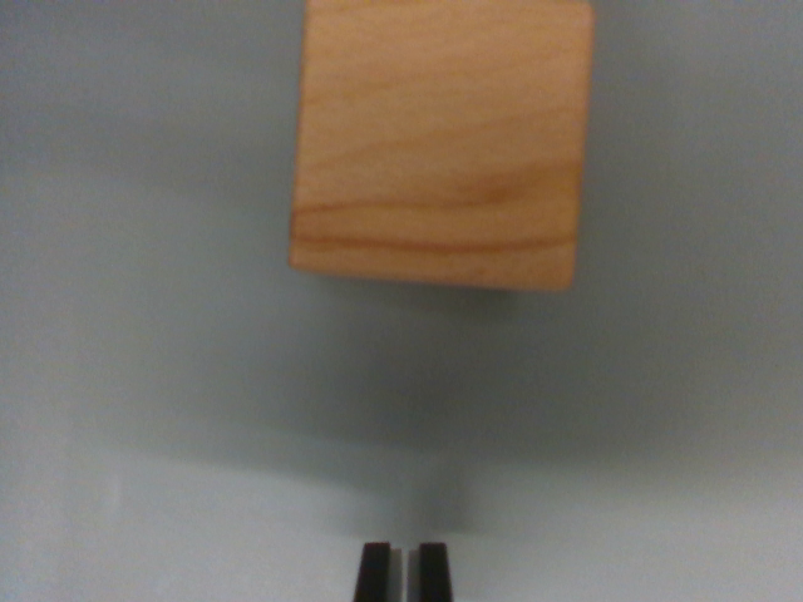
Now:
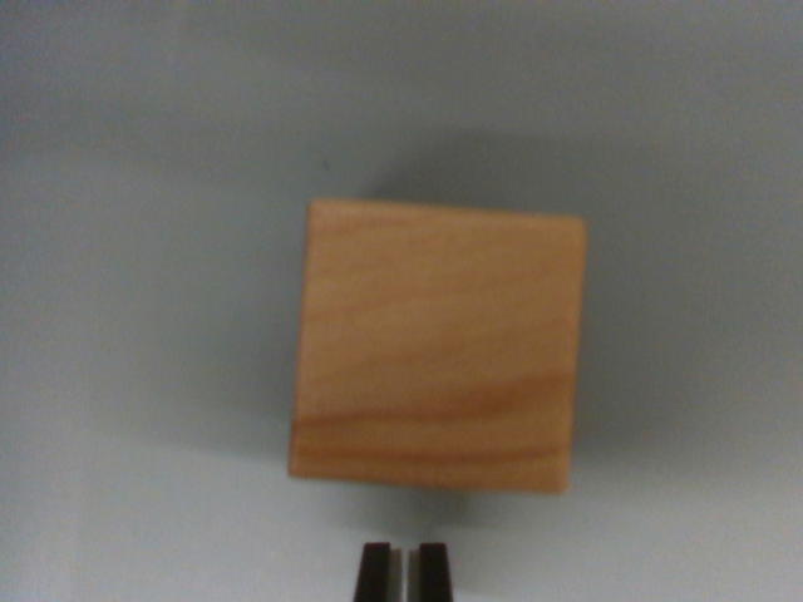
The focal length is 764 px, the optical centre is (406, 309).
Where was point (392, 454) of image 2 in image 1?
[394, 244]
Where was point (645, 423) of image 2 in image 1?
[648, 268]
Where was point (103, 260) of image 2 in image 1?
[94, 97]
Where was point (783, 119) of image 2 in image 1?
out of view
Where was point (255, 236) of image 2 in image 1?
[250, 74]
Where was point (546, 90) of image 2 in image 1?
out of view
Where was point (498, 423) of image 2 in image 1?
[503, 212]
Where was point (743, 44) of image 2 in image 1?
out of view
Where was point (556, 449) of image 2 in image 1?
[562, 239]
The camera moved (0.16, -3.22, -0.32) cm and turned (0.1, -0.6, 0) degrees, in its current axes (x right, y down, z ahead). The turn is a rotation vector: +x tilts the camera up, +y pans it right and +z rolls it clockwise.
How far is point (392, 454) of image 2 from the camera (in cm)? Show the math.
Match in image 1: (394, 244)
Lens distortion: small
Without the rotation = (394, 244) rotated by (-0.1, 0.6, 0) degrees = (402, 245)
Disparity in y = 245 - 454 = -209 px
Pixels from centre = 245 - 309 = -64 px
Depth = (focal length * move down - pixels from centre * move ahead) / disparity = (764 * (-3.22) - (-64) * (-0.32)) / (-209) = (-2460.08 - 20.48) / (-209) = -2480.56 / (-209) = 11.9 cm
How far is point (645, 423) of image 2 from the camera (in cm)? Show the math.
Match in image 1: (648, 268)
Lens distortion: small
Without the rotation = (648, 268) rotated by (-0.1, 0.6, 0) degrees = (657, 269)
Disparity in y = 269 - 423 = -154 px
Pixels from centre = 269 - 309 = -40 px
Depth = (focal length * move down - pixels from centre * move ahead) / disparity = (764 * (-3.22) - (-40) * (-0.32)) / (-154) = (-2460.08 - 12.8) / (-154) = -2472.88 / (-154) = 16.1 cm
